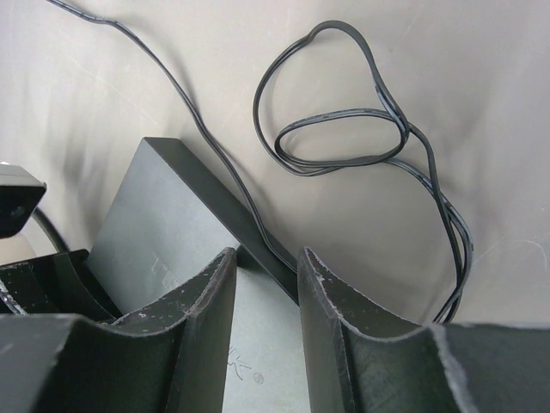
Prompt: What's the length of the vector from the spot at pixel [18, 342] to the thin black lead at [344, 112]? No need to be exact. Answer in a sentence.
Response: The straight-line distance between the spot at pixel [18, 342] and the thin black lead at [344, 112] is 5 inches.

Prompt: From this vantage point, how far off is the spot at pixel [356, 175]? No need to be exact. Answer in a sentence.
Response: From the lens, the spot at pixel [356, 175] is about 6 inches away.

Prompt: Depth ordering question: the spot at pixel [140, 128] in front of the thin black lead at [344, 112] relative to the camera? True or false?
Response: False.

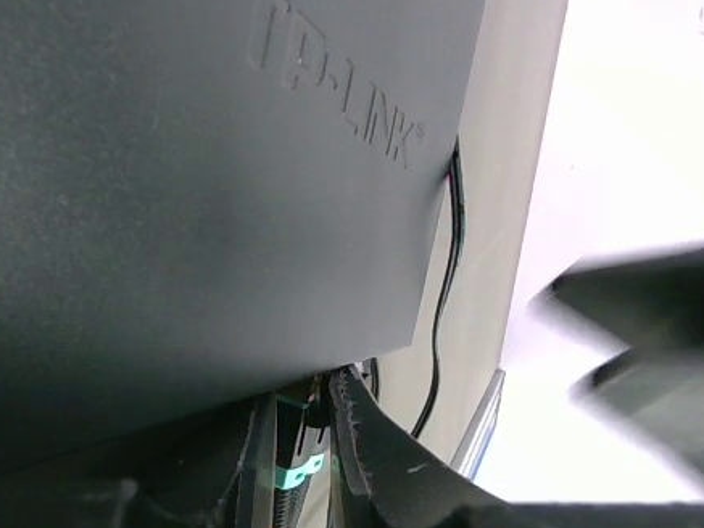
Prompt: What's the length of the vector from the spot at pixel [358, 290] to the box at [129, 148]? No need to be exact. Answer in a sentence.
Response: The straight-line distance between the spot at pixel [358, 290] and the box at [129, 148] is 3 inches.

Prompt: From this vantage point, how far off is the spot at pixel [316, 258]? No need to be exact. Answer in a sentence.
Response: From the lens, the spot at pixel [316, 258] is about 5 inches away.

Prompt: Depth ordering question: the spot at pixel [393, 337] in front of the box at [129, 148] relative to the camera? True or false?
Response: False.

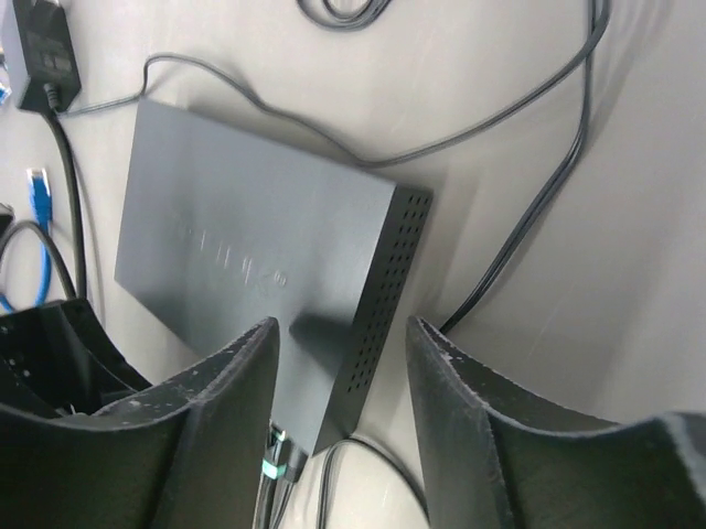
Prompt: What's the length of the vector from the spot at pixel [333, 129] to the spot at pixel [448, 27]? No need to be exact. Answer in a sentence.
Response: The straight-line distance between the spot at pixel [333, 129] and the spot at pixel [448, 27] is 2 inches.

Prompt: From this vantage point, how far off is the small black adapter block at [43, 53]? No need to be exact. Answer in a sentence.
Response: From the lens, the small black adapter block at [43, 53] is about 12 inches away.

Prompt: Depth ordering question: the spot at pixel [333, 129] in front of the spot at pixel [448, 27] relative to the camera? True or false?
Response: False.

